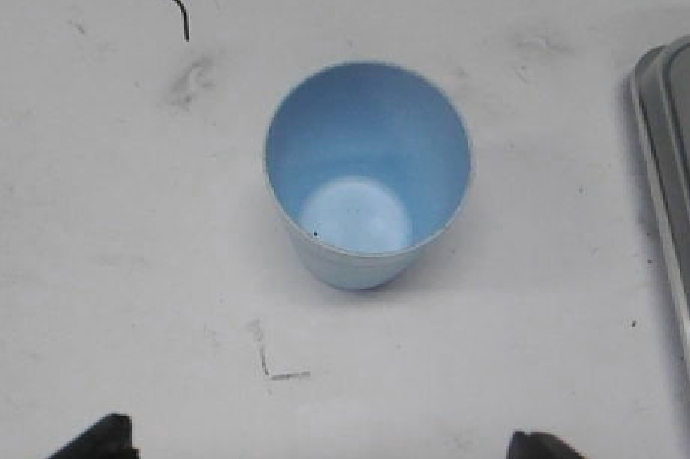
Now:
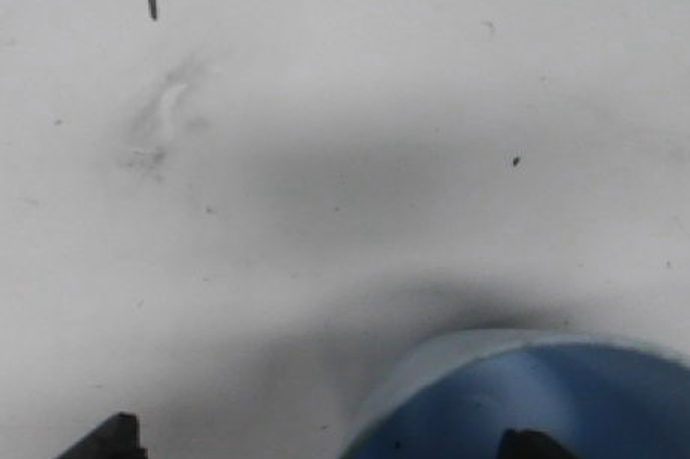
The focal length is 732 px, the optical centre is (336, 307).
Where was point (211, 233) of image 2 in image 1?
[215, 133]
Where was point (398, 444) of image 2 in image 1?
[316, 233]
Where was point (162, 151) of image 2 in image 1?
[190, 97]
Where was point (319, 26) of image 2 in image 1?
[267, 41]
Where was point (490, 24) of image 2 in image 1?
[349, 38]
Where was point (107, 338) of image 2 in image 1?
[159, 185]
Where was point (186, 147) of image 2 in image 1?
[202, 94]
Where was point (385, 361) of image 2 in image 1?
[307, 191]
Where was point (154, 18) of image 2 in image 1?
[187, 40]
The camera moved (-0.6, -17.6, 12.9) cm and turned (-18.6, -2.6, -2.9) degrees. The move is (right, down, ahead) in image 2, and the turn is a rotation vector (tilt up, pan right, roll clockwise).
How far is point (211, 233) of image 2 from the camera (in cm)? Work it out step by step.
Same point in image 1: (215, 133)
Lens distortion: small
With the camera's turn undone = (215, 133) rotated by (18.6, 2.6, 2.9) degrees = (251, -154)
Disparity in y = -154 - 233 = -387 px
Pixels from centre = -154 - 307 = -461 px
Depth = (focal length · move down - pixels from centre · move ahead) / disparity = (732 · (-17.6) - (-461) · 12.9) / (-387) = (-12883.2 - (-5946.9)) / (-387) = -6936.3 / (-387) = 17.9 cm
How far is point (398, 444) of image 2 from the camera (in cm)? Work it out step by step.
Same point in image 1: (316, 233)
Lens distortion: small
With the camera's turn undone = (316, 233) rotated by (18.6, 2.6, 2.9) degrees = (360, -25)
Disparity in y = -25 - 444 = -469 px
Pixels from centre = -25 - 307 = -332 px
Depth = (focal length · move down - pixels from centre · move ahead) / disparity = (732 · (-17.6) - (-332) · 12.9) / (-469) = (-12883.2 - (-4282.8)) / (-469) = -8600.4 / (-469) = 18.3 cm
